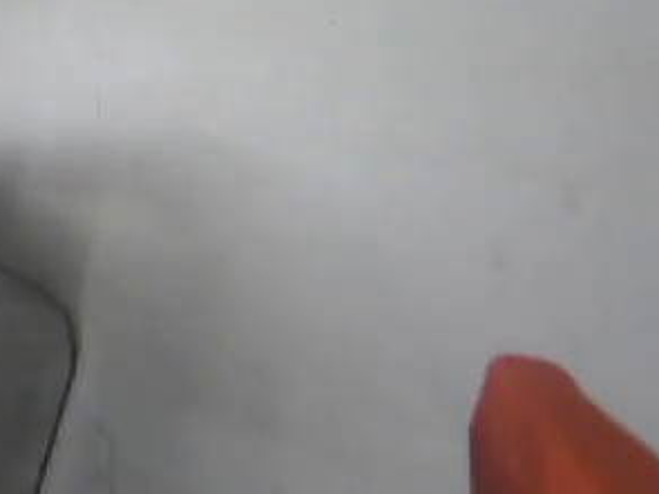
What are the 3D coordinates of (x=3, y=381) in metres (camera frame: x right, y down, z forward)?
(-0.102, 0.042, 0.343)

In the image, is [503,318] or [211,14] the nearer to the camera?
[503,318]

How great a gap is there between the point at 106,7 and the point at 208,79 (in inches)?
2.15

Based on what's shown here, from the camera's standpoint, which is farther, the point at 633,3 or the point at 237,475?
the point at 237,475

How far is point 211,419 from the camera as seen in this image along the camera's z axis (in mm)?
354

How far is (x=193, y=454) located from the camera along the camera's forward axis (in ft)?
1.166

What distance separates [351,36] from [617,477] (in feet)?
0.855

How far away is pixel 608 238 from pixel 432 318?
0.177ft

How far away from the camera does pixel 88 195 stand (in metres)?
0.384

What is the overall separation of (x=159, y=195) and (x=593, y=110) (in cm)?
14.5

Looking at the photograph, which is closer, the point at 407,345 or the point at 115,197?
the point at 407,345

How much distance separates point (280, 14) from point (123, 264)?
3.96 inches

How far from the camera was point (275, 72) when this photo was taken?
0.353 metres

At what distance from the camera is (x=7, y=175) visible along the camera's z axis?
402 millimetres

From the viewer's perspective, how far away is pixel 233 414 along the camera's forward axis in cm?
35.0

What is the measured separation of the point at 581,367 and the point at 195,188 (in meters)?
0.136

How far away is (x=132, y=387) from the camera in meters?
0.368

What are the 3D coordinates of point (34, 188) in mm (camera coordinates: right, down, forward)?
(-108, -21, 395)

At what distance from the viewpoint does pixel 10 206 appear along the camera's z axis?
0.400 meters

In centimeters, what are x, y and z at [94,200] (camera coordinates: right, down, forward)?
(-8.3, -1.6, 38.2)

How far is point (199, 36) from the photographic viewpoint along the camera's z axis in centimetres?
36.7
